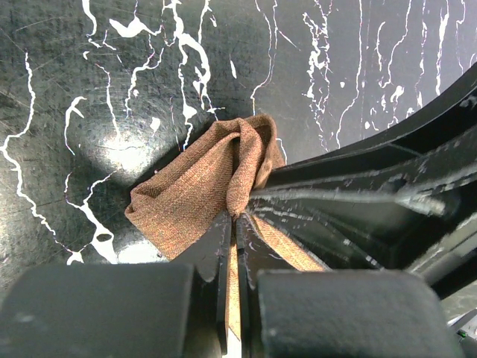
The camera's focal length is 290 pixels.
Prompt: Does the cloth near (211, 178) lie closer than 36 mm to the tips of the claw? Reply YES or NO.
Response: YES.

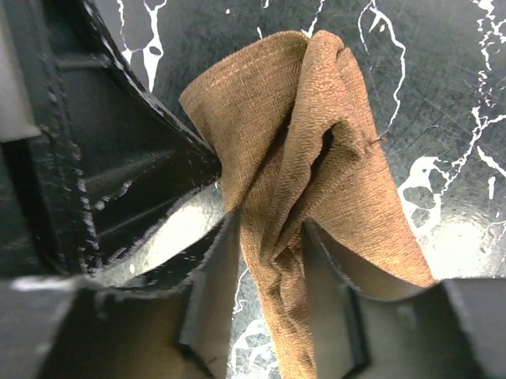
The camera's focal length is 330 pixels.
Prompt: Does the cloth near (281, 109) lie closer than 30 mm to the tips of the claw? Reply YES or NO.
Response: NO.

